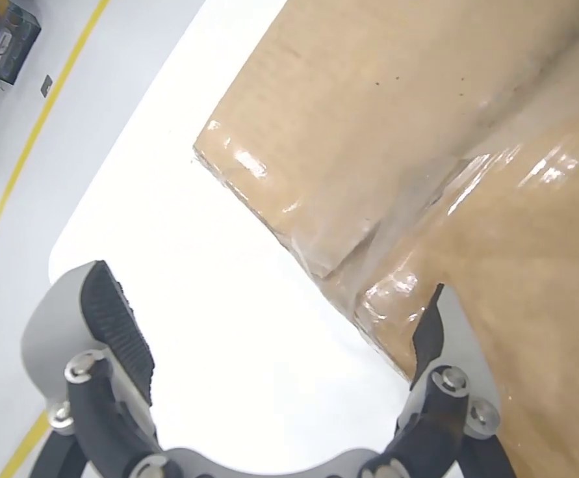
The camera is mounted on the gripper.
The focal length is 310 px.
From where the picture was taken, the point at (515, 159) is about 11.4 cm away.
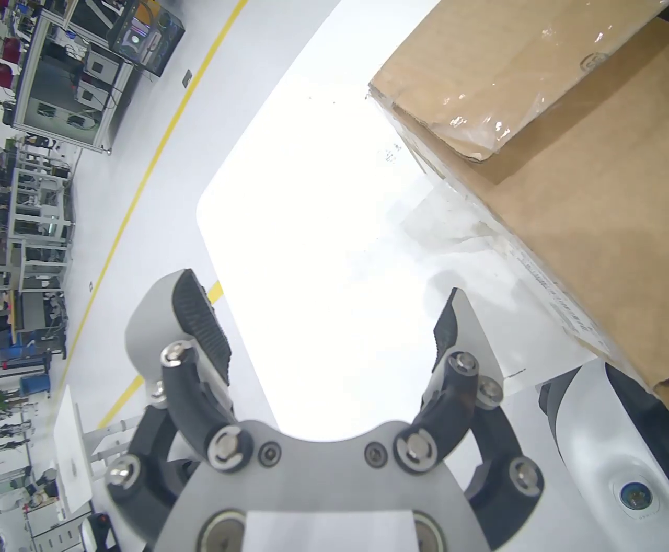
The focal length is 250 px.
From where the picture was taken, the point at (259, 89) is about 137.3 cm away.
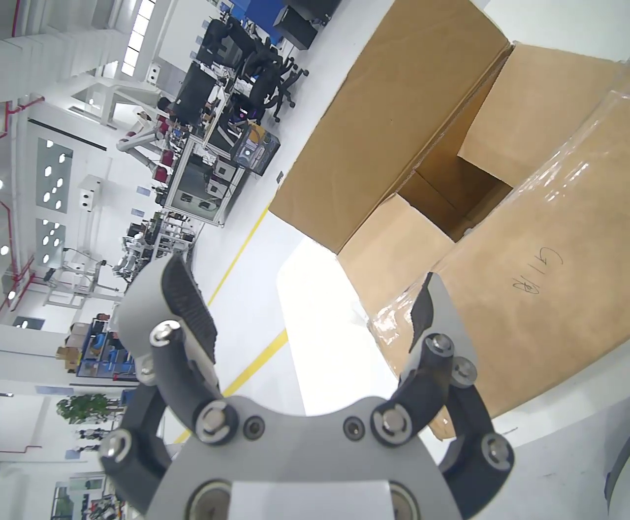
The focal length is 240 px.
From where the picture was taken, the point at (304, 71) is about 269.9 cm away.
